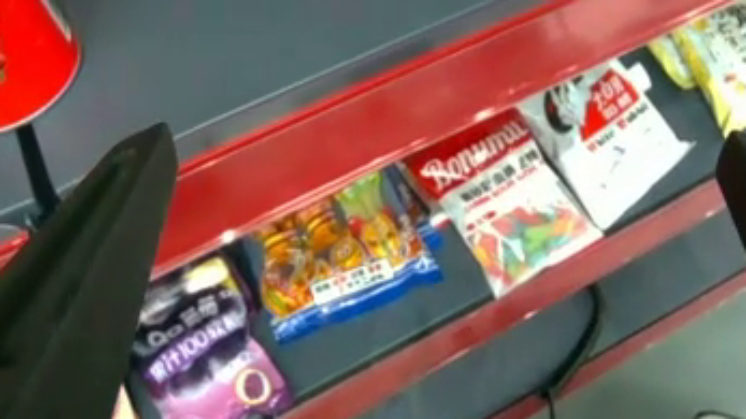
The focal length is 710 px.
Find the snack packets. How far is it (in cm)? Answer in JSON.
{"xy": [508, 215], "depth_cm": 67.9}
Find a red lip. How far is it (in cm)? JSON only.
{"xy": [424, 87], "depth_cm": 29.4}
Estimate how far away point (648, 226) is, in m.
0.725
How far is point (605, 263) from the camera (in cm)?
73.3
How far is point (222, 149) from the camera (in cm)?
26.8
